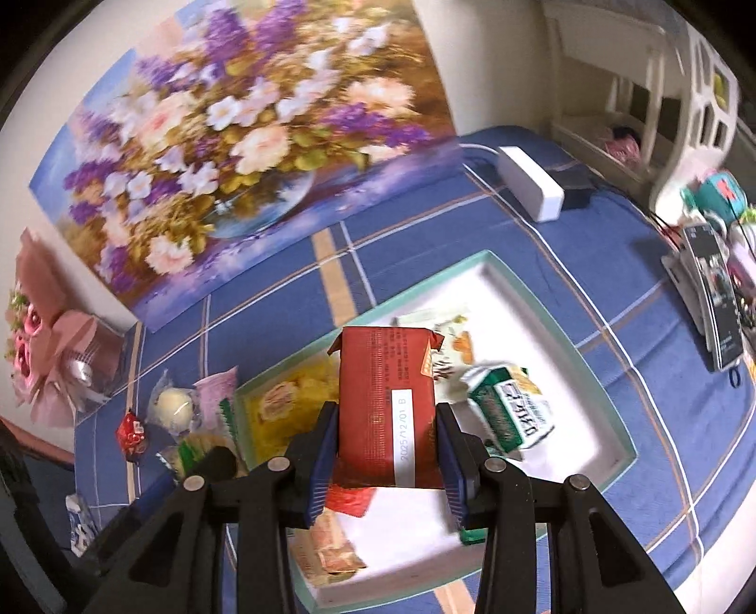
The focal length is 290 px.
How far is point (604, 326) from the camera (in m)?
0.218
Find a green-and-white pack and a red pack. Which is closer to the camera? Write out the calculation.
Green-and-white pack: pixel (515, 410), depth ≈ 18.2 cm
Red pack: pixel (387, 401), depth ≈ 11.0 cm
Compare the depths: 11.0 < 18.2
Answer: red pack
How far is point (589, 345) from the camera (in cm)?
21.6
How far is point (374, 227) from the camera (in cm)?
35.3
